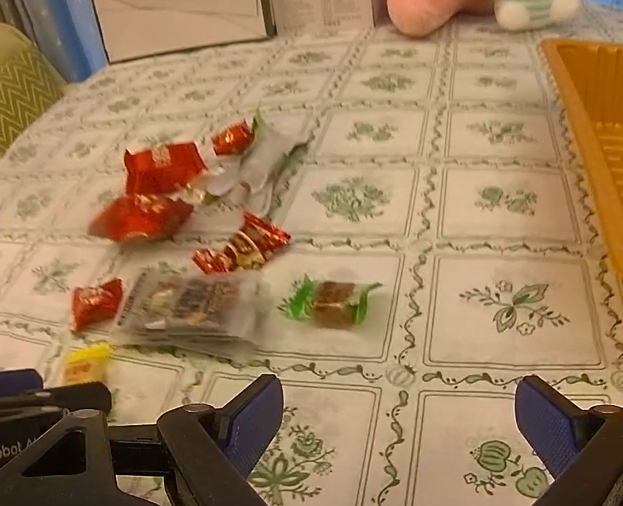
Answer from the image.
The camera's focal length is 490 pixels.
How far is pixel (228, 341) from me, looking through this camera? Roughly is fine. Its depth is about 24 centimetres.
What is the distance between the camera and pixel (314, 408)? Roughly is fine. Depth: 21 centimetres.
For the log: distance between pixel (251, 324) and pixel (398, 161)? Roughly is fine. 17 centimetres
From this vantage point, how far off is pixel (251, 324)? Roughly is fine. Roughly 24 centimetres from the viewpoint.
